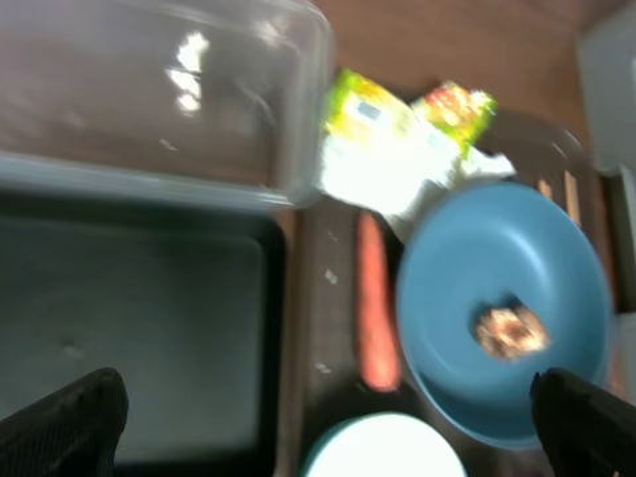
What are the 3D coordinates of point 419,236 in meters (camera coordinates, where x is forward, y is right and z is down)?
(0.323, 0.077, -0.002)

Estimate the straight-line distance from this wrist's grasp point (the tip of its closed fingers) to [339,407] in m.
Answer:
0.25

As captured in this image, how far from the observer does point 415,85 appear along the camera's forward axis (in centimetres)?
40.2

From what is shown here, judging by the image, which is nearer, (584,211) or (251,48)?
(251,48)

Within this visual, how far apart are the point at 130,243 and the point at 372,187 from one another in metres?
0.19

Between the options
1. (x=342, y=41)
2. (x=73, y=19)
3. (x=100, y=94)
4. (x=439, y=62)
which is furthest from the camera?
(x=439, y=62)

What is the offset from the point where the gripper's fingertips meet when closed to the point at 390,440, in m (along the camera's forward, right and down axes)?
(0.194, 0.047, 0.103)

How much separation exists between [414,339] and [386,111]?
0.18 metres

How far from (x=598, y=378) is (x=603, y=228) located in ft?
0.55

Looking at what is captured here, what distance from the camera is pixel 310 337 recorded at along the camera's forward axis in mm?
326

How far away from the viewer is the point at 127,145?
1.033ft

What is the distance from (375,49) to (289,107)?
0.458ft

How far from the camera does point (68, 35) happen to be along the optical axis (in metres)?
0.30

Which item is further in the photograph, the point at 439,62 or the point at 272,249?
the point at 439,62

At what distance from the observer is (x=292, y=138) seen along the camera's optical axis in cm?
29.2

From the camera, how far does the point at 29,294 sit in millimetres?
282

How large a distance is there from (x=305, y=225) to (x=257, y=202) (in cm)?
9.7

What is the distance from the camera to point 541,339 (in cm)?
35.7

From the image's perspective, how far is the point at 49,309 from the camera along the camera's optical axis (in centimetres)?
28.4

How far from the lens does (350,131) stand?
344mm

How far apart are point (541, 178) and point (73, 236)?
411mm

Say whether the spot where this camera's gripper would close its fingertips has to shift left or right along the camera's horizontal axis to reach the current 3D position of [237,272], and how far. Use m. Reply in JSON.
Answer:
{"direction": "left", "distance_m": 0.061}

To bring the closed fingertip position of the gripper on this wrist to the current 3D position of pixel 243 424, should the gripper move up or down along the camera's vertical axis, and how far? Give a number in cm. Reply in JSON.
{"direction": "down", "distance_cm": 9.6}

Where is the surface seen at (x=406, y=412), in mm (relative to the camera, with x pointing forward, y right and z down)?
(337, 70, 138)

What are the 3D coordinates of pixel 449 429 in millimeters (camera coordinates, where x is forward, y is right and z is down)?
(345, 107, 156)

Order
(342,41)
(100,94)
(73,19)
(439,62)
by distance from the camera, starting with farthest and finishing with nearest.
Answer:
1. (439,62)
2. (342,41)
3. (100,94)
4. (73,19)
